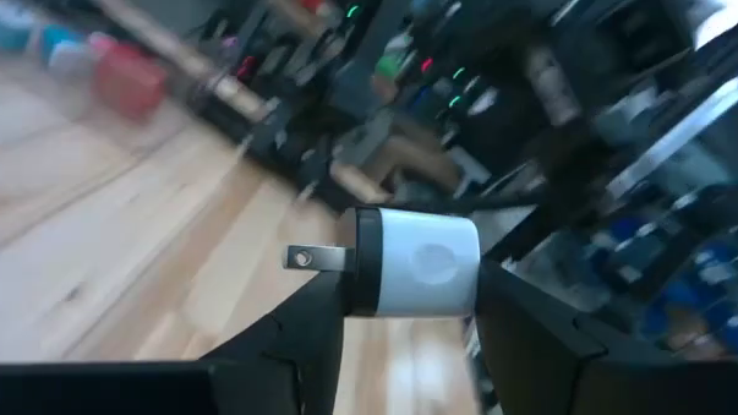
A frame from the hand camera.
Question: From the camera, how far is the spot at x=726, y=288 in inches? Answer in JSON.
Answer: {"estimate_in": 177.3}

Question: How far does the small white plug block at x=410, y=263 lie from the point of view of this shot in inches? Answer in JSON.
Answer: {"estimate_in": 4.1}

Question: What's the z-distance of the spot at x=78, y=329 from the camera in inches? Answer in JSON.
Answer: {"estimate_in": 10.5}

Question: The spot at x=105, y=194 is how far from the camera in inches? Answer in JSON.
Answer: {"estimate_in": 14.3}

Question: Work out how far the small white plug block at x=410, y=263 is from the spot at x=726, y=288. I need it in inches. Answer in JSON.
Answer: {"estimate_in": 241.9}

Question: Tell me the distance from the viewpoint to the spot at x=202, y=392. I need it in inches. Answer in JSON.
Answer: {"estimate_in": 1.4}

Question: Estimate how far from the lens the spot at x=442, y=309 is. I need it in inches. Answer in JSON.
Answer: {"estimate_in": 4.2}

Question: Is the separation between the spot at x=26, y=258 and the camera under 7 in? Answer in JSON.
Answer: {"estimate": false}

